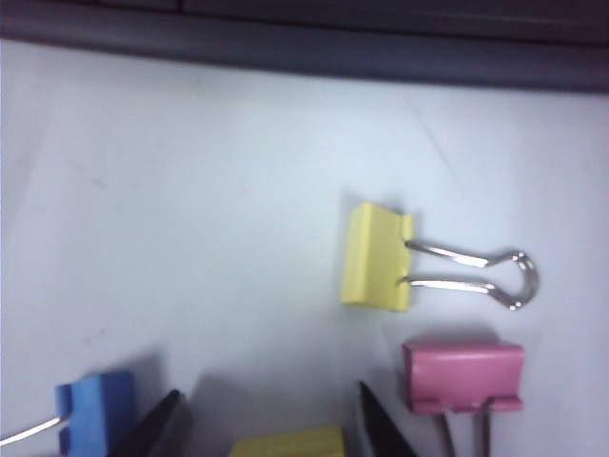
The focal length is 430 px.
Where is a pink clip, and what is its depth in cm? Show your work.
Pixel: (461, 376)
Edge pixels: (406, 378), (519, 378)
Size in pixels = 519 - 406 = 113 px
Physical size ≈ 2.5 cm
Distance = focal length * physical size / size in pixels = 430 * 2.5 / 113 = 9.5 cm
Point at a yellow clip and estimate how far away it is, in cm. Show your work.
Pixel: (377, 264)
Edge pixels: (373, 306), (385, 208)
Size in pixels = sqrt((385 - 373)^2 + (306 - 208)^2) = 99 px
Physical size ≈ 2.4 cm
Distance = focal length * physical size / size in pixels = 430 * 2.4 / 99 = 10.4 cm
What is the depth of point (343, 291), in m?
0.10
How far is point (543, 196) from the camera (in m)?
0.11
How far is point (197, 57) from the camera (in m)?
0.12
